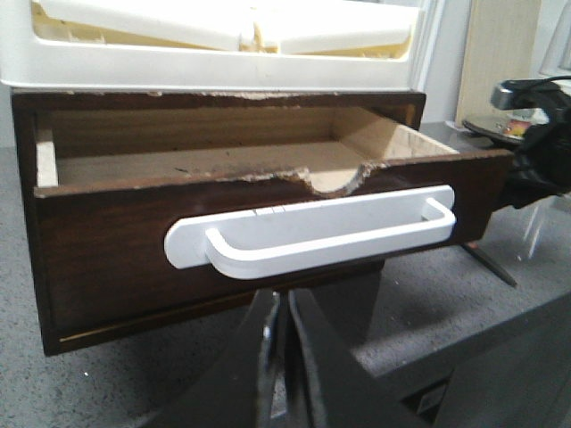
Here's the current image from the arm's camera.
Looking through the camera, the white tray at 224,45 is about 32.4 cm away.
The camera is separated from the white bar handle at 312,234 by 26.1 cm.
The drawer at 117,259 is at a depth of 22.6 cm.
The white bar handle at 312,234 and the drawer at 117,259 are 10.8 cm apart.
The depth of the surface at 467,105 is 131.7 cm.
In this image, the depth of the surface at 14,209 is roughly 56.6 cm.
